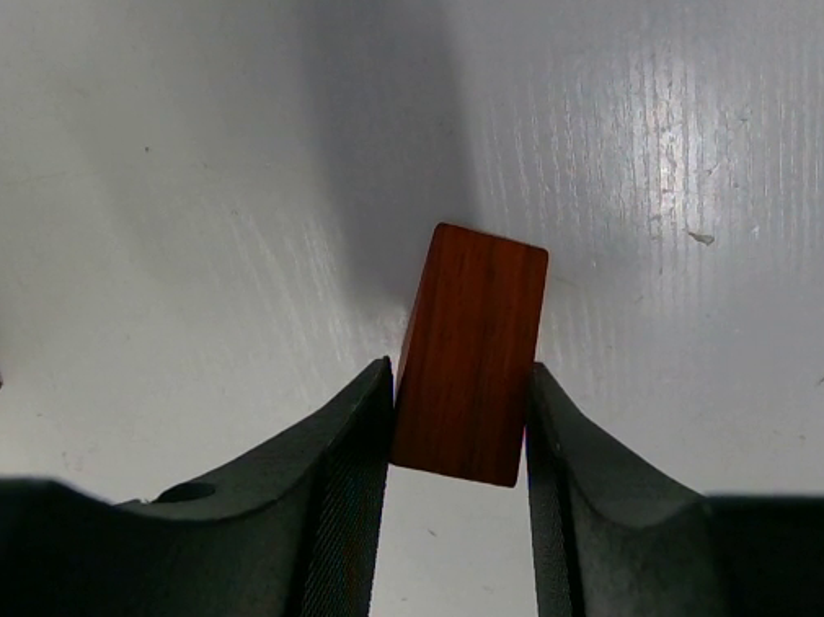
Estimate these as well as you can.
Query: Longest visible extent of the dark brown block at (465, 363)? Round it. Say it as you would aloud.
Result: six centimetres
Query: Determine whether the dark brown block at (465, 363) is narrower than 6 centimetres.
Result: yes
